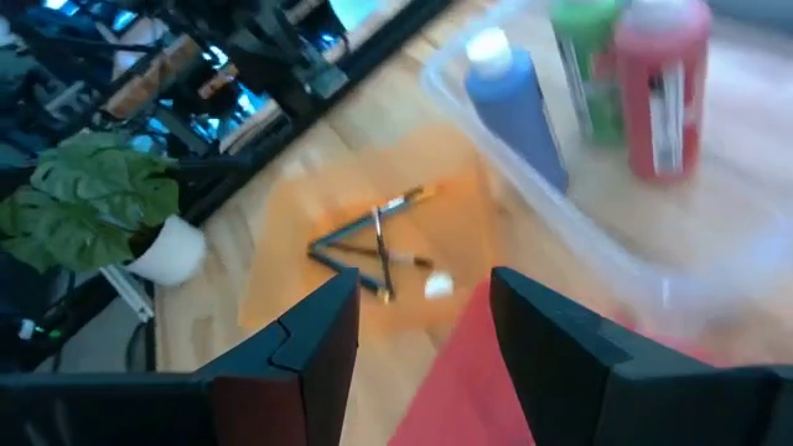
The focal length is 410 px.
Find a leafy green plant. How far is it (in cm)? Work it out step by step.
Position in the image: (100, 193)
Edges: (89, 133), (89, 269)
Size in the image = 269 - 133 = 136 px
Real size ≈ 15.7 cm
Distance from the camera = focal length · real size / size in the image = 410 · 15.7 / 136 = 47.3 cm
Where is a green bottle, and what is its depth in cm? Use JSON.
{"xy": [596, 93], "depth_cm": 32.9}
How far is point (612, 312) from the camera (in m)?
0.30
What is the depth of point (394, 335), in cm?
37.6
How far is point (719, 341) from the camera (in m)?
0.26
